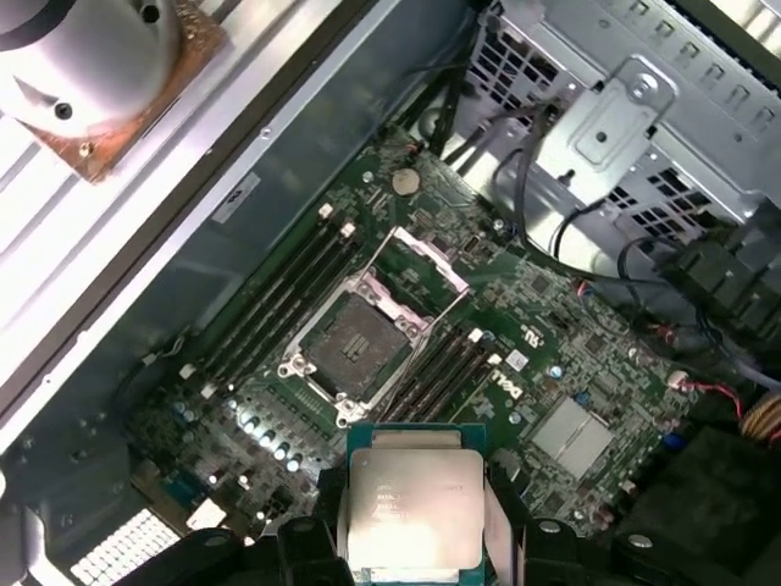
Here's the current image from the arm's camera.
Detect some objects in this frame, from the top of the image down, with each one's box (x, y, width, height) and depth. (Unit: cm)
copper plate: [28, 0, 198, 183], 36.3 cm
green motherboard: [128, 131, 564, 404], 35.1 cm

